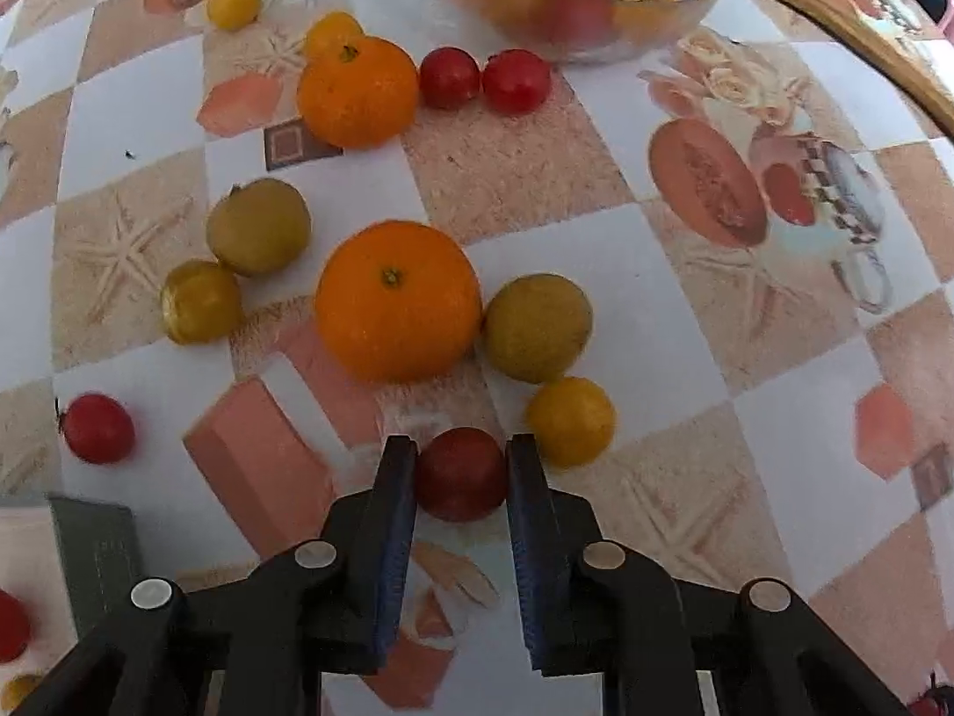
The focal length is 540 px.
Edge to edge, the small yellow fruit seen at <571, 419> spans 1.9 cm.
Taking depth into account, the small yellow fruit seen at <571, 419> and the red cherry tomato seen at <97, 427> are 11.9 cm apart.
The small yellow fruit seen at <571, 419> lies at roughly 11.9 cm from the camera.
